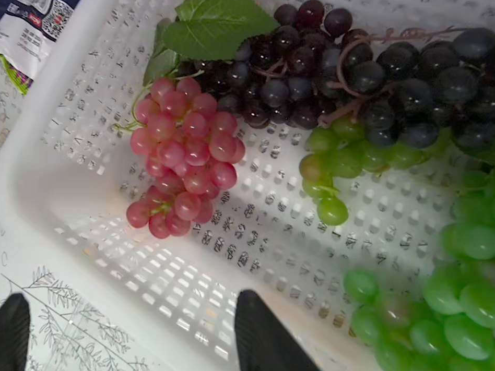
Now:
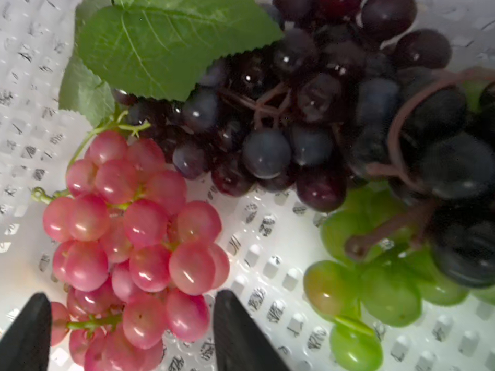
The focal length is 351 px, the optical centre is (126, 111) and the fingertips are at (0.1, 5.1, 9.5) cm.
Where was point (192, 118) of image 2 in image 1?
[232, 78]
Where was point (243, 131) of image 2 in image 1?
[260, 86]
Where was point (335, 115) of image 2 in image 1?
[311, 67]
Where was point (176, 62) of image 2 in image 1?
[222, 43]
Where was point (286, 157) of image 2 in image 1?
[286, 94]
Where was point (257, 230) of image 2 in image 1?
[268, 156]
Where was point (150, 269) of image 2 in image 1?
[197, 151]
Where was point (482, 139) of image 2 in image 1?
[379, 67]
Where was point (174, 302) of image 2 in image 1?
[213, 168]
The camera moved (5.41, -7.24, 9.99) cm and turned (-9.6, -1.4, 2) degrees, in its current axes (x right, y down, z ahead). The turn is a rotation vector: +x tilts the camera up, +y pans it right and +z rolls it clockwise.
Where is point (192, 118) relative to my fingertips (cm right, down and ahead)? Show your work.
Match in image 1: (232, 78)
Lens distortion: small
Without the rotation = (232, 78) rotated by (9.6, 1.4, -2) degrees = (243, 13)
Parallax in y = 13 - 118 = -105 px
Pixels from centre = 13 - 111 = -98 px
Depth = (focal length · move down - pixels from centre · move ahead) / parallax = (351 · (-7.24) - (-98) · 9.99) / (-105) = (-2541.24 - (-979.02)) / (-105) = -1562.22 / (-105) = 14.9 cm
Right of the camera = (x - centre x) · depth / focal length = (192 - 126) · 14.9 / 351 = 2.8 cm
Down from the camera = (y - centre y) · depth / focal length = (118 - 111) · 14.9 / 351 = 0.3 cm
From the fingertips = (right, down, depth) - fingertips = (2.8, 0.3, 14.9) - (0.1, 5.1, 9.5) = (2.7, -4.8, 5.4) cm
Between the fingers? no
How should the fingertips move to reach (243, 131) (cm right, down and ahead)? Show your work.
Match in image 1: (260, 86)
Lens distortion: small
Without the rotation = (260, 86) rotated by (9.6, 1.4, -2) degrees = (272, 20)
Parallax in y = 20 - 131 = -111 px
Pixels from centre = 20 - 111 = -91 px
Depth = (focal length · move down - pixels from centre · move ahead) / parallax = (351 · (-7.24) - (-91) · 9.99) / (-111) = (-2541.24 - (-909.09)) / (-111) = -1632.15 / (-111) = 14.7 cm
Right of the camera = (x - centre x) · depth / focal length = (243 - 126) · 14.7 / 351 = 4.9 cm
Down from the camera = (y - centre y) · depth / focal length = (131 - 111) · 14.7 / 351 = 0.8 cm
From the fingertips = (right, down, depth) - fingertips = (4.9, 0.8, 14.7) - (0.1, 5.1, 9.5) = (4.8, -4.3, 5.2) cm
Between the fingers? no
